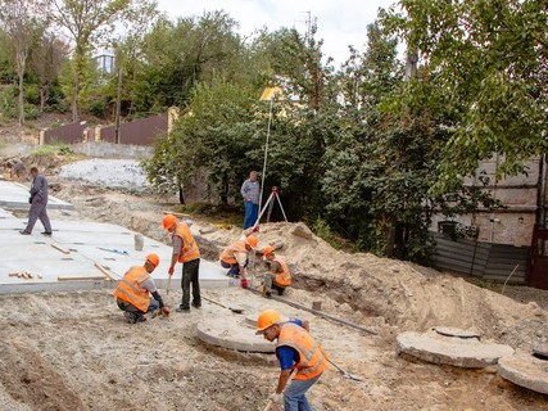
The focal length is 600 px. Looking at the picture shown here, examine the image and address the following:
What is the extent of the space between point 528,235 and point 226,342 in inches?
480

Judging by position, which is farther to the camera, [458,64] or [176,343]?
[458,64]

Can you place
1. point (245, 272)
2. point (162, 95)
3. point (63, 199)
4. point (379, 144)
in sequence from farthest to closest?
point (162, 95) → point (63, 199) → point (379, 144) → point (245, 272)

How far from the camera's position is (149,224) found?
16752 mm

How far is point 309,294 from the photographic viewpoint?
11.8m

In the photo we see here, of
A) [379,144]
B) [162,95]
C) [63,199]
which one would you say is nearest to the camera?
[379,144]

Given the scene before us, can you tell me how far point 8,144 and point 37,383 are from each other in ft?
119

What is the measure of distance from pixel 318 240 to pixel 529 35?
6.11 metres

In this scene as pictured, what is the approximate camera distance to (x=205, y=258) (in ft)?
47.8

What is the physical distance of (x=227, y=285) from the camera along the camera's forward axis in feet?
37.2

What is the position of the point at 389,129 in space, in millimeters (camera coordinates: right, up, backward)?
(2808, 1863, -14763)

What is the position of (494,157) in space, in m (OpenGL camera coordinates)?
(6.27, 1.37, -17.42)

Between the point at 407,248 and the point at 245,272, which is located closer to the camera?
the point at 245,272

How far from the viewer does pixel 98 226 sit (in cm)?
1611

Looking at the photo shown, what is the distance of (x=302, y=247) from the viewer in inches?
537

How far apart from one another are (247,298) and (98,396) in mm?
4907

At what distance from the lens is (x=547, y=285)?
571 inches

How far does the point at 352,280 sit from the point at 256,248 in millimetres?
2193

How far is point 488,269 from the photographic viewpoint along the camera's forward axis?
646 inches

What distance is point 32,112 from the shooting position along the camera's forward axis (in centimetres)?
4845

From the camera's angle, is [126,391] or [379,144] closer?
[126,391]

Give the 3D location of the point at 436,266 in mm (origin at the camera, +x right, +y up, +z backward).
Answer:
(4411, -1655, -16506)

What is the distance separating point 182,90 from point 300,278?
34154 millimetres
